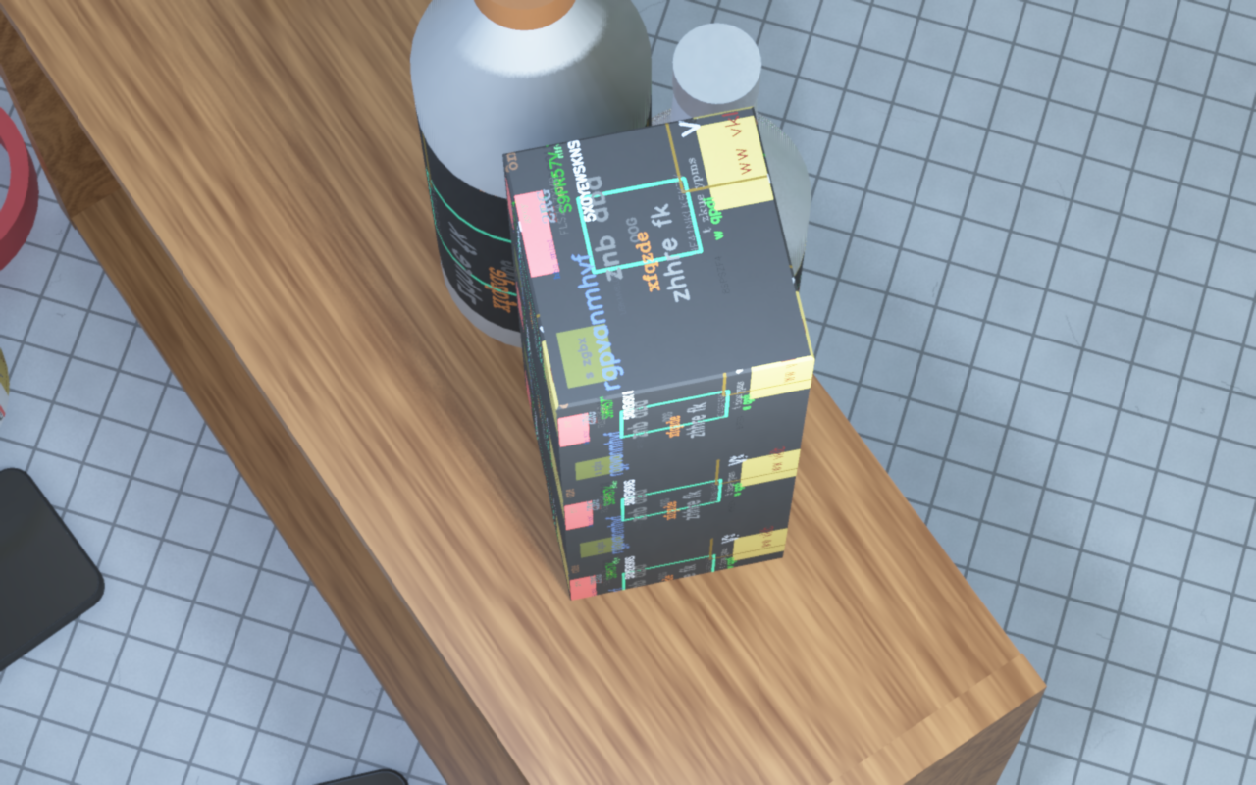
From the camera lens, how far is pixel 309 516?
1.317 meters

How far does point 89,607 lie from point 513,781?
0.194m

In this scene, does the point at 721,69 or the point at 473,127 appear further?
the point at 721,69

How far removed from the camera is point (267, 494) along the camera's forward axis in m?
1.320

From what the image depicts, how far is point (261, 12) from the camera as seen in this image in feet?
3.496

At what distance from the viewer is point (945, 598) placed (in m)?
0.998

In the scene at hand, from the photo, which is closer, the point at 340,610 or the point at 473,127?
the point at 473,127

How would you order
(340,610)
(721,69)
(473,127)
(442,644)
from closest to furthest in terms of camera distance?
(473,127) < (442,644) < (721,69) < (340,610)

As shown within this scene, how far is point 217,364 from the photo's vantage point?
1.339 m

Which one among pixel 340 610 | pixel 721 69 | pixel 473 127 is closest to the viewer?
pixel 473 127

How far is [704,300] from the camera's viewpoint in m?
0.829

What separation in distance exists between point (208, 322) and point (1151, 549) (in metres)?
0.411

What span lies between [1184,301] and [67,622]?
1.623 ft

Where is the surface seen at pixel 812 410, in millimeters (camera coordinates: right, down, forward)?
(60, 6, 1019)

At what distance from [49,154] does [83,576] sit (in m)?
0.176

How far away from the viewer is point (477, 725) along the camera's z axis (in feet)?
4.223

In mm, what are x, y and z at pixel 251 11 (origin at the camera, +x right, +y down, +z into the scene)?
(-127, -129, 1066)

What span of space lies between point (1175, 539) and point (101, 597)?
1.478 ft

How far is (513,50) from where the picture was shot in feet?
2.811

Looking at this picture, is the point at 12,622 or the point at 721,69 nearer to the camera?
the point at 721,69

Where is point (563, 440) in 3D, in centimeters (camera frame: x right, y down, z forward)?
(-1.7, 1.3, 84.5)

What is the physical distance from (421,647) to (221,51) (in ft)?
1.074

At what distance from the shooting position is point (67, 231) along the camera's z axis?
1.373 metres
